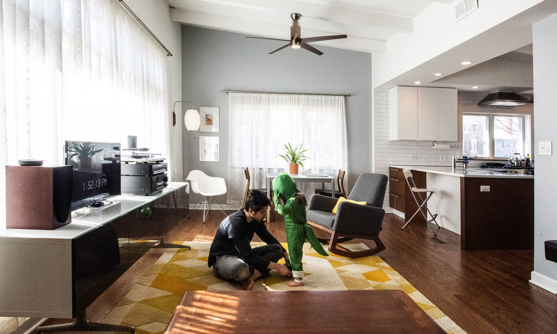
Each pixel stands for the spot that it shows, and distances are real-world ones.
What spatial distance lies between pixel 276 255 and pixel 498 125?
6.09m

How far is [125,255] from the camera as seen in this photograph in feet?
7.07

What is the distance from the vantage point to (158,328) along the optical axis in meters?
1.99

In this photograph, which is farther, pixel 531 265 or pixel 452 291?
pixel 531 265

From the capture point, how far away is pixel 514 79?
17.9 ft

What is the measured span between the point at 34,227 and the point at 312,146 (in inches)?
191

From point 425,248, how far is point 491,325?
69.4 inches

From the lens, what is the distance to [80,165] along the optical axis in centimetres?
220

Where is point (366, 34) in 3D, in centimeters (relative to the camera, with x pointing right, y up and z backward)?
(145, 219, -536)

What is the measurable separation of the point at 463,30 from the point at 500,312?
9.25 ft

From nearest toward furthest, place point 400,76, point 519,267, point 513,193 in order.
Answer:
point 519,267
point 513,193
point 400,76

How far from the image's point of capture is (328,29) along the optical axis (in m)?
5.46

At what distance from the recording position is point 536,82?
9.24ft

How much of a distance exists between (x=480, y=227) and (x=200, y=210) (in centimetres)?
439

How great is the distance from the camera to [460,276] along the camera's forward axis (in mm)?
2924

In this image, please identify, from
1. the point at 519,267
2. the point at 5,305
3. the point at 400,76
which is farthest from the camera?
the point at 400,76

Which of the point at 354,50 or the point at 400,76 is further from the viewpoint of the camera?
the point at 354,50

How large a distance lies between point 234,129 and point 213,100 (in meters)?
0.68

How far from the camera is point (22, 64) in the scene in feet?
6.48

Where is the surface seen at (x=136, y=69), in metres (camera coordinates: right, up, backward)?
(-1.68, 1.16, -3.83)

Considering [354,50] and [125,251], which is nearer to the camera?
[125,251]

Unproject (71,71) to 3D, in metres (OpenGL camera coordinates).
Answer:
(-1.63, 0.75, -2.54)

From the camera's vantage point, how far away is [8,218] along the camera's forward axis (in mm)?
1744
